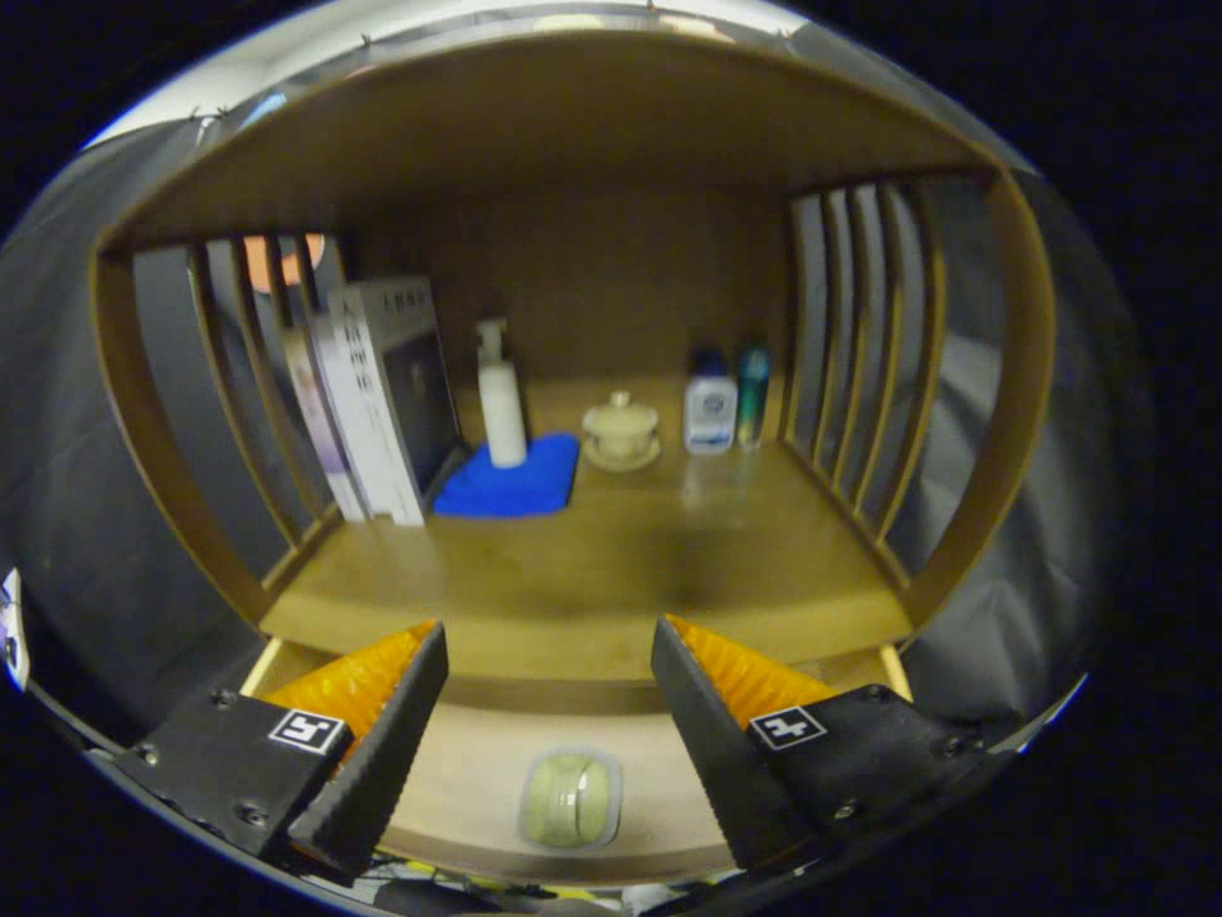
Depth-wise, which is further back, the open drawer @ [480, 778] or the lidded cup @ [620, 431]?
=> The lidded cup.
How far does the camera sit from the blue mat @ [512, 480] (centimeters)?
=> 45.7 centimeters.
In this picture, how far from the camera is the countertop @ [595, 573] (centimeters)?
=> 33.0 centimeters.
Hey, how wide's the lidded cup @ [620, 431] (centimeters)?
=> 8.6 centimeters.
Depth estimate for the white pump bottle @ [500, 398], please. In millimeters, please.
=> 460 millimeters.
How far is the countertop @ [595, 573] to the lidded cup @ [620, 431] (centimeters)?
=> 18.6 centimeters.
